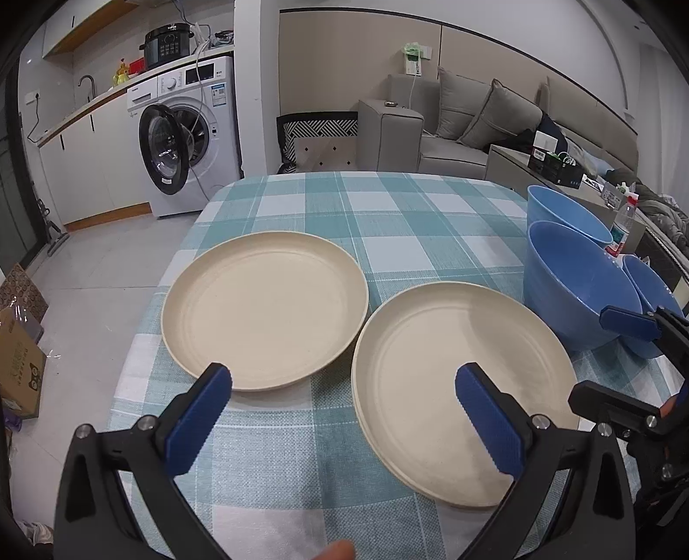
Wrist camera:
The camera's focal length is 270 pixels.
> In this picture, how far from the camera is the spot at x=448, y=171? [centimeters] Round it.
106 cm
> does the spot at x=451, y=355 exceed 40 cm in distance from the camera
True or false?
False
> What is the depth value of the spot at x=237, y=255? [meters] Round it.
0.29 m
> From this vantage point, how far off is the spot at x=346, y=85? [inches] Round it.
55 in
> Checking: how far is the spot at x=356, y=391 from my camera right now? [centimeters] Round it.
16 cm
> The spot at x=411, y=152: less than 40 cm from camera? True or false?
False
